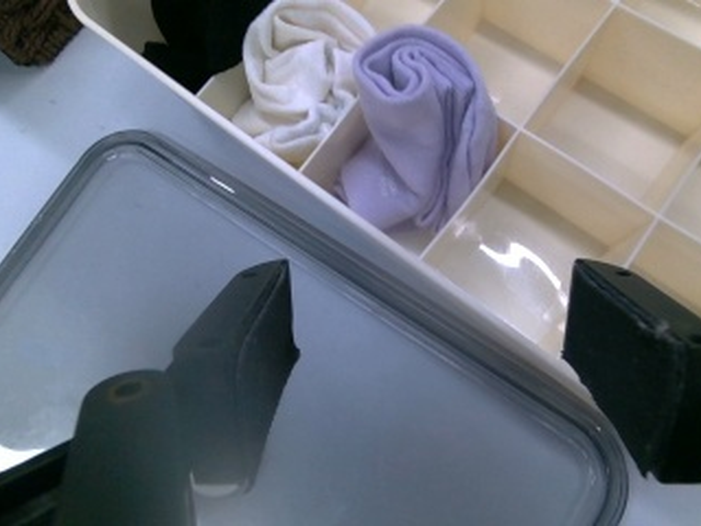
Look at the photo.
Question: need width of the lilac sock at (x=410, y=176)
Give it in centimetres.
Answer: 4.7

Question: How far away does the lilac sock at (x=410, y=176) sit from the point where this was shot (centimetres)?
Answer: 18.3

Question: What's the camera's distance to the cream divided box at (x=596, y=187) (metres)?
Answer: 0.174

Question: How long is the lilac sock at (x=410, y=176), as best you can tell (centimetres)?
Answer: 6.9

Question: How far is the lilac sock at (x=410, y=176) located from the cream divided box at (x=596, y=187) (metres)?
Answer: 0.069

